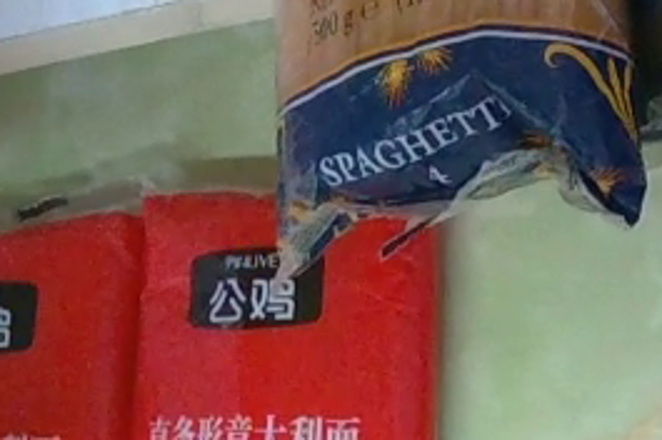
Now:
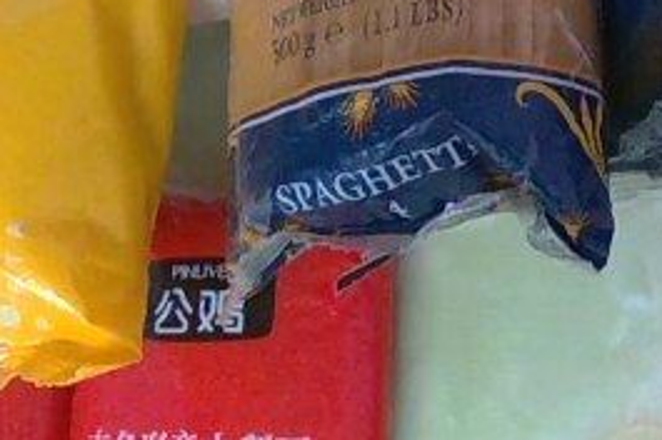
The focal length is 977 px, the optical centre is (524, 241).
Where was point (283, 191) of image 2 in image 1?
[327, 163]
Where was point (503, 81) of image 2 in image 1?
[532, 43]
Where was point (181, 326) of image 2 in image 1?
[235, 314]
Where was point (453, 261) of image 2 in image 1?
[496, 246]
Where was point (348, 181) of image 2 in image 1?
[388, 148]
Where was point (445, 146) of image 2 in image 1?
[479, 108]
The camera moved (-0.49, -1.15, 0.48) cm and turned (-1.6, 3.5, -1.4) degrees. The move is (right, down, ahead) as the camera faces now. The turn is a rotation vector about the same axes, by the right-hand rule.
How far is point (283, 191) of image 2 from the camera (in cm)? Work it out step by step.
Same point in image 1: (327, 163)
Lens distortion: small
With the camera's turn undone = (327, 163) rotated by (1.6, -3.5, 1.4) degrees = (266, 129)
Shift in y = 129 - 191 = -62 px
Pixels from centre = 129 - 241 = -112 px
Depth = (focal length · move down - pixels from centre · move ahead) / shift = (977 · (-1.15) - (-112) · 0.48) / (-62) = (-1123.55 - (-53.76)) / (-62) = -1069.79 / (-62) = 17.3 cm
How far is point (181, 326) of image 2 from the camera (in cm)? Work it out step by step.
Same point in image 1: (235, 314)
Lens distortion: small
With the camera's turn undone = (235, 314) rotated by (1.6, -3.5, 1.4) degrees = (168, 280)
Shift in y = 280 - 326 = -46 px
Pixels from centre = 280 - 241 = 39 px
Depth = (focal length · move down - pixels from centre · move ahead) / shift = (977 · (-1.15) - 39 · 0.48) / (-46) = (-1123.55 - 18.72) / (-46) = -1142.27 / (-46) = 24.8 cm
